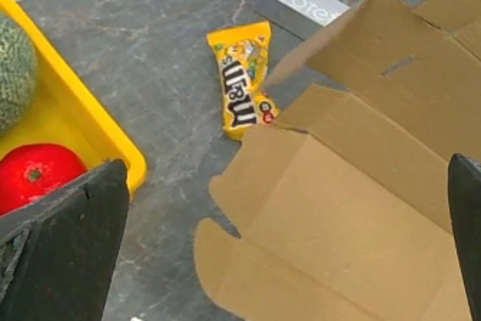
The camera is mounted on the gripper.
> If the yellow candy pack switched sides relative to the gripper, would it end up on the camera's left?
no
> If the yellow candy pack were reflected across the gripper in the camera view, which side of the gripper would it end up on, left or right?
right
